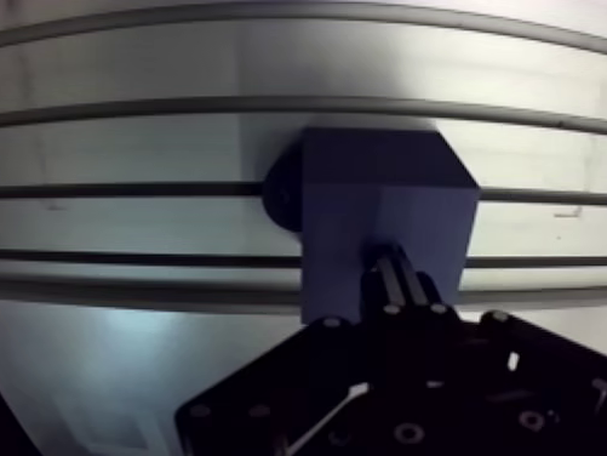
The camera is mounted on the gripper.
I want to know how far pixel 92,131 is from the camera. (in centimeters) About 24.2 centimeters
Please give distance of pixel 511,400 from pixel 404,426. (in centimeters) About 2.5 centimeters
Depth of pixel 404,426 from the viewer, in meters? About 0.081 meters
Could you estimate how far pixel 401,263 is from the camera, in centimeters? About 17.1 centimeters
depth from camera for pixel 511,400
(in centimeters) About 8.6 centimeters
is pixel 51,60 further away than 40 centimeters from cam No
